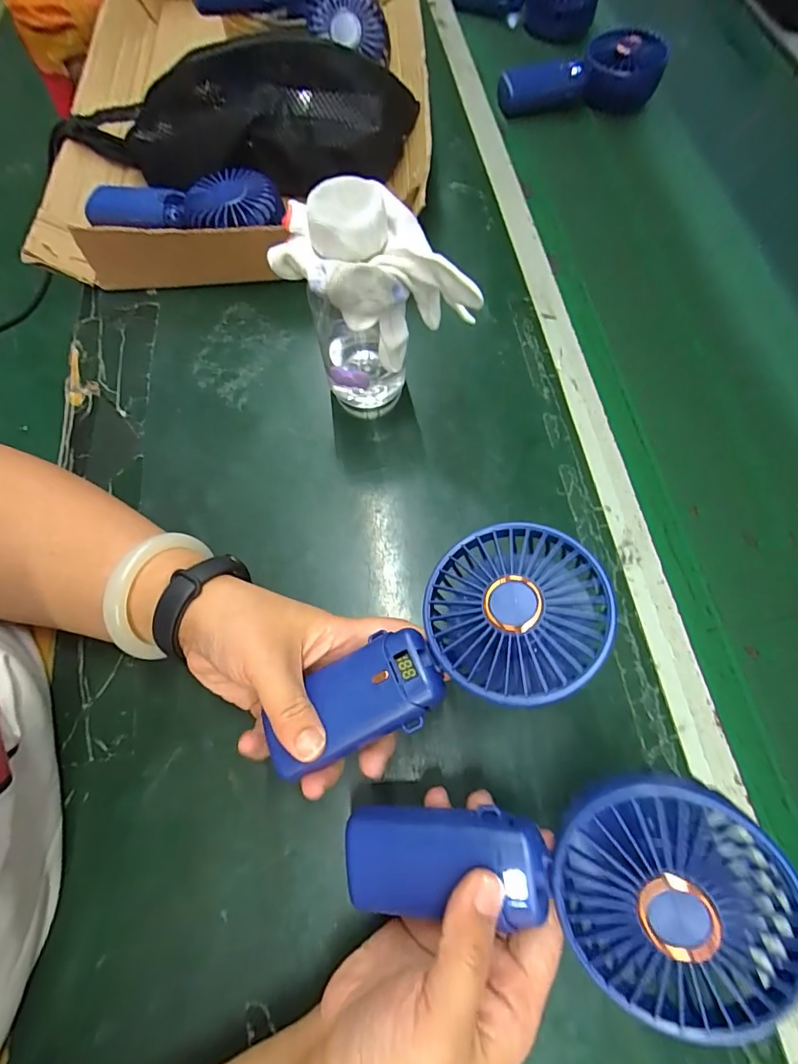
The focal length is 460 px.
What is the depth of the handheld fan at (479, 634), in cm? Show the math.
Edge pixels: (263, 718), (615, 611)
Real span ≈ 18.7 cm
Apparent span = √((615 − 263)² + (718 − 611)²) = 368 px
Depth = focal length × real span / apparent span = 460 × 18.7 / 368 = 23.4 cm
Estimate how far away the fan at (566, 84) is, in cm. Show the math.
Edge pixels: (501, 75), (664, 71)
Real span ≈ 19.0 cm
Apparent span = √((664 − 501)² + (75 − 71)²) = 163 px
Depth = focal length × real span / apparent span = 460 × 19.0 / 163 = 53.6 cm
